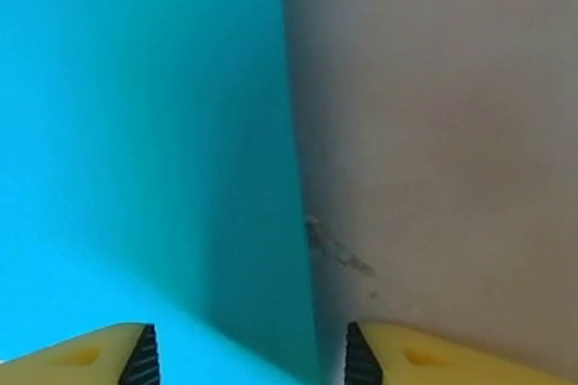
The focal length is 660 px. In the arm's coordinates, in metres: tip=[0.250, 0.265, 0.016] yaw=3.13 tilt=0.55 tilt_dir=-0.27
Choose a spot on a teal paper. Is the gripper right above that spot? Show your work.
Teal paper: pixel (71, 17)
Where the gripper would land: (276, 327)
Error right in the picture: about -0.036 m
Error up in the picture: about 0.044 m
Picture right, in the arm's axes = (cos(yaw), sin(yaw)) = (cos(3.13), sin(3.13)) = (-1.000, 0.012)
Picture up, in the arm's axes = (-sin(yaw), cos(yaw)) = (-0.012, -1.000)
Move = error right * picture right + error up * picture up = -0.036 * (-1.000, 0.012) + 0.044 * (-0.012, -1.000) = (0.035, -0.044) m
Target = tip + move = (0.250, 0.265) + (0.035, -0.044) = (0.285, 0.221) m
Distance to move = sqrt(0.035^2 + (-0.044)^2) = 0.056 m
Lined up (within 0.02 m)? 0.056 >= 0.02, so no
